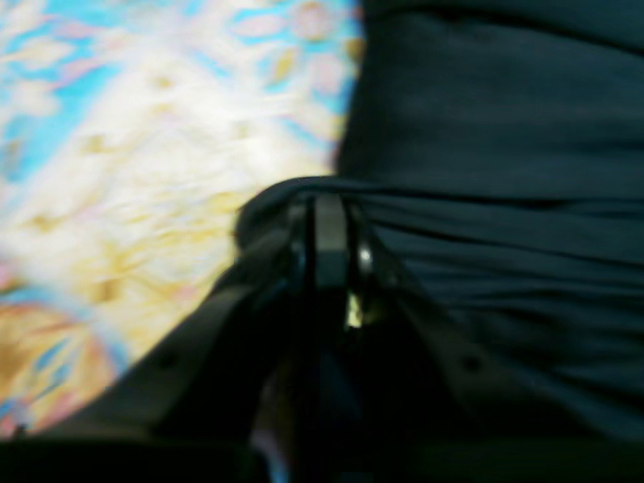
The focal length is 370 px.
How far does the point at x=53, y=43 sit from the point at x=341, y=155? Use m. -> The distance is about 0.114 m.
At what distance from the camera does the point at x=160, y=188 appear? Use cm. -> The point at x=160, y=188 sits about 12.6 cm away.
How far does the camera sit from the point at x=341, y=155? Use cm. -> The camera is 12.3 cm from the point at x=341, y=155.
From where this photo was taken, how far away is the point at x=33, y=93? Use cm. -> Looks like 13.1 cm.
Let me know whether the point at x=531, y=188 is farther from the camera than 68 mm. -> yep
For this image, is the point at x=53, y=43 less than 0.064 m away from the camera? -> nope
